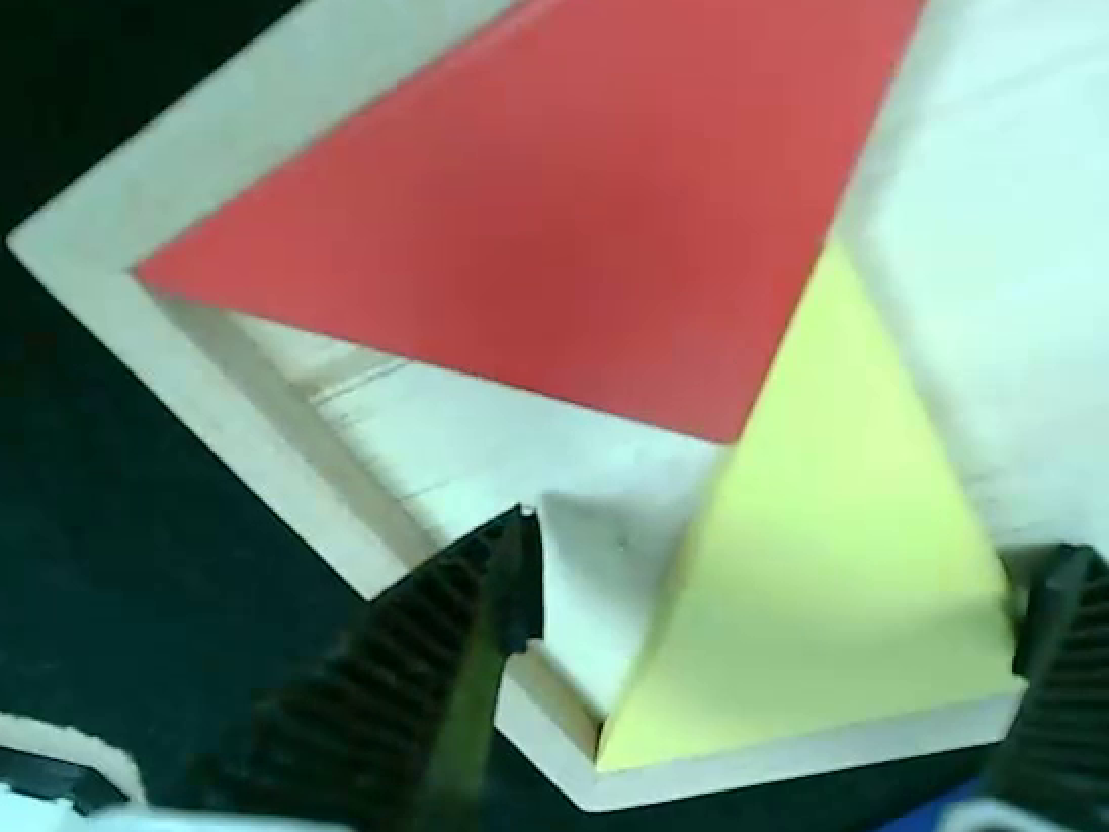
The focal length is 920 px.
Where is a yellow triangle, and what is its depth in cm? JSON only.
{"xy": [828, 553], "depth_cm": 12.9}
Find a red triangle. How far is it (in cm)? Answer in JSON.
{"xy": [569, 189], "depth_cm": 10.2}
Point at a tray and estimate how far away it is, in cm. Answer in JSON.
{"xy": [264, 409], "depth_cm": 12.5}
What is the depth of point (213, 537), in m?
0.150
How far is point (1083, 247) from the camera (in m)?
0.102
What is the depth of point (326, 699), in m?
0.095
